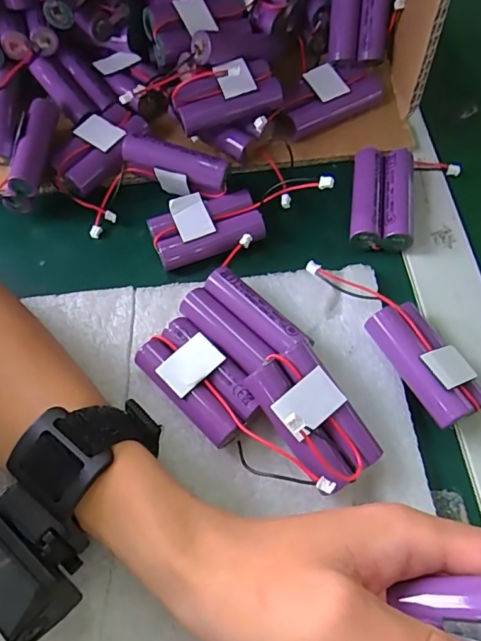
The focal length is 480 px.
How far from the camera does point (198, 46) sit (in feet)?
1.016

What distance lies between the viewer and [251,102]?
1.027 ft

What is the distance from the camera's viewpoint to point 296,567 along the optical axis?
14.4cm

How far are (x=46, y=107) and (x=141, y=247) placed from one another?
113mm

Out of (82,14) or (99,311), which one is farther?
(82,14)

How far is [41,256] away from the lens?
0.317 m

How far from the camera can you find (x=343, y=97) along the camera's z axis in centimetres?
33.3

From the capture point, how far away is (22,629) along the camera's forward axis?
6.85 inches

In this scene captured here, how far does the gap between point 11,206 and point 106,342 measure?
120 mm

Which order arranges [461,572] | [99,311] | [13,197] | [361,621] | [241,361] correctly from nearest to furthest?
[361,621]
[461,572]
[241,361]
[99,311]
[13,197]

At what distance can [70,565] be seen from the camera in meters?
0.200

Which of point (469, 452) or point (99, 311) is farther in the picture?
point (99, 311)

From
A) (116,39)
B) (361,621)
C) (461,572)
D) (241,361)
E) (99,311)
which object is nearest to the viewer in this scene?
(361,621)

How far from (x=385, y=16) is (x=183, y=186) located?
169 mm

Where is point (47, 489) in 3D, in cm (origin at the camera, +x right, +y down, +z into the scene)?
(-7.4, 6.5, 17.9)

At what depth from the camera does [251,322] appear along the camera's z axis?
250 millimetres

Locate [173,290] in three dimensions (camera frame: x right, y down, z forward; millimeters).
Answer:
(-40, -17, 285)

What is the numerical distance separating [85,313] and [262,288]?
10.3cm

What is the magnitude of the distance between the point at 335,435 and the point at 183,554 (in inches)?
3.48

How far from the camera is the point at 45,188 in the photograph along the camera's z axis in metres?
0.333

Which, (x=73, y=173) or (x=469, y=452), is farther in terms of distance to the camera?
(x=73, y=173)

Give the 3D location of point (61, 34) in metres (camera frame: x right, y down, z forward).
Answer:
(-0.119, -0.189, 0.333)

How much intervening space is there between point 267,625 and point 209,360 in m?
0.129
